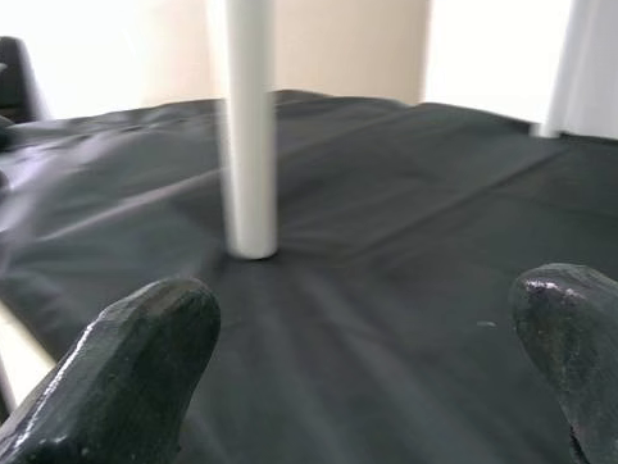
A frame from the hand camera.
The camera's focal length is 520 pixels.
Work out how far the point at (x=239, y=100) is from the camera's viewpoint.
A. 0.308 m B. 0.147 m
A. 0.308 m
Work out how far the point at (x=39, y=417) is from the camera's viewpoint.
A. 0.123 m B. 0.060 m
B. 0.060 m
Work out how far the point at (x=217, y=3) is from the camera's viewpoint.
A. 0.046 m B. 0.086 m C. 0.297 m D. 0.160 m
C. 0.297 m
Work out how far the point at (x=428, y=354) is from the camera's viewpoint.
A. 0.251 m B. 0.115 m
A. 0.251 m
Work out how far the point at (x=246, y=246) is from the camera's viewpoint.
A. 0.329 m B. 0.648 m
A. 0.329 m
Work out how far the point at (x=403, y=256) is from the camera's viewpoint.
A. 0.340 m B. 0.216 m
A. 0.340 m
